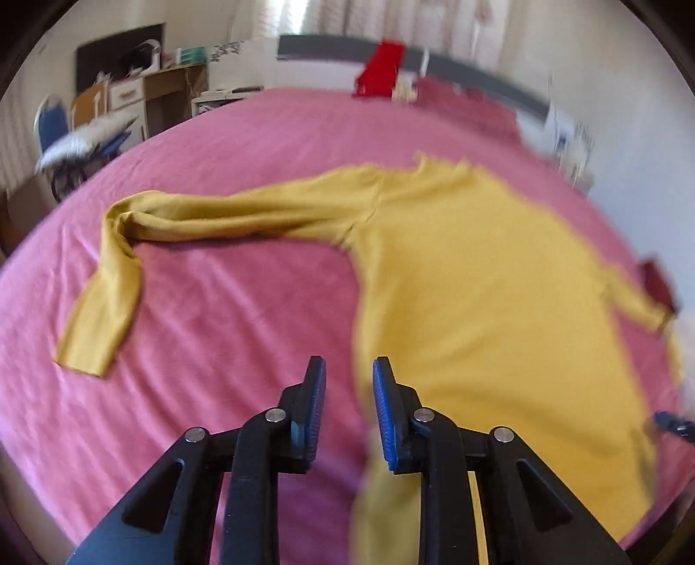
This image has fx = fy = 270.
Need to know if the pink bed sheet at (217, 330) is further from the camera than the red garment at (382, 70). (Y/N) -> N
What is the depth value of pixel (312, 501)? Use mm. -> Roughly 112 mm from the viewpoint.
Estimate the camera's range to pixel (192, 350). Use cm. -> Looks like 16.3 cm.
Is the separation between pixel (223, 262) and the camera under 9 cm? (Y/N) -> N
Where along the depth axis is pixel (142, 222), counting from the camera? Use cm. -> The camera is 21.1 cm from pixel (142, 222).
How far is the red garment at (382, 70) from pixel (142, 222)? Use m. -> It's about 1.620 m.
